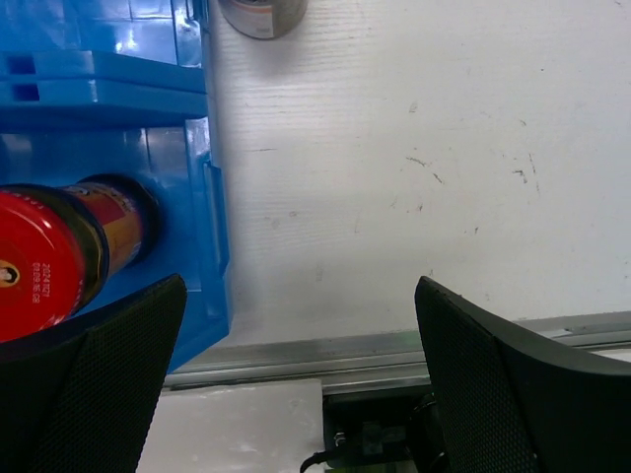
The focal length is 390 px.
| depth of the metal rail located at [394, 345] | 332 millimeters |
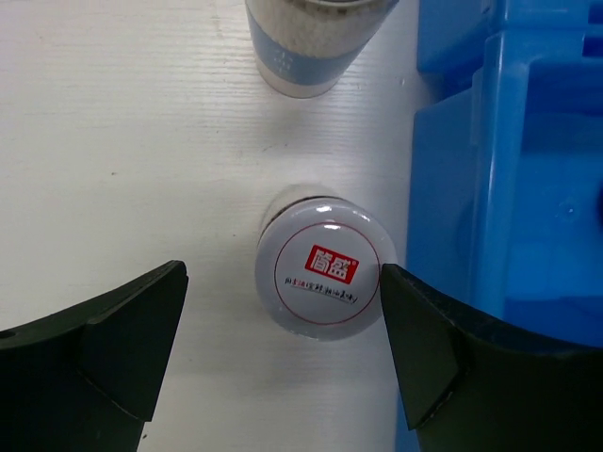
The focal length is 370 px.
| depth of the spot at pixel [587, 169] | 247 millimeters |
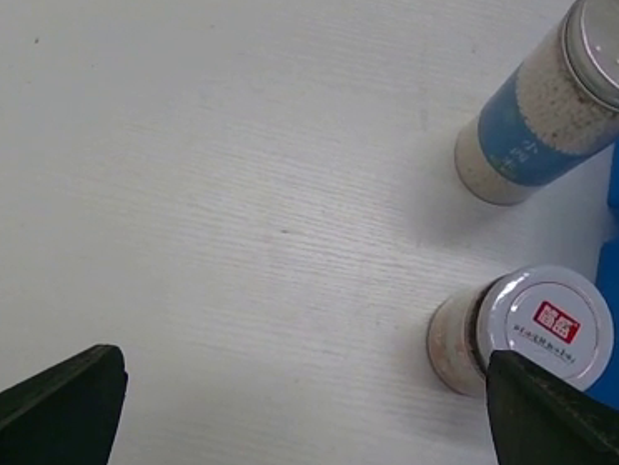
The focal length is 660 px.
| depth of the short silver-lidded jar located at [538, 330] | 286 millimeters |
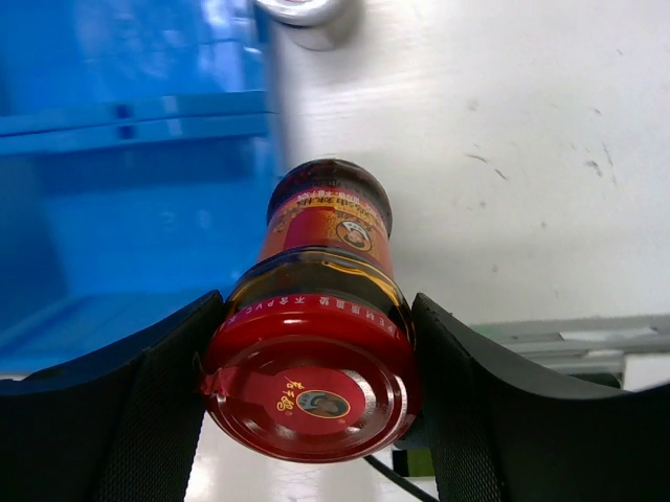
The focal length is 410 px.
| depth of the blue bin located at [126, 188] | 346 millimeters |
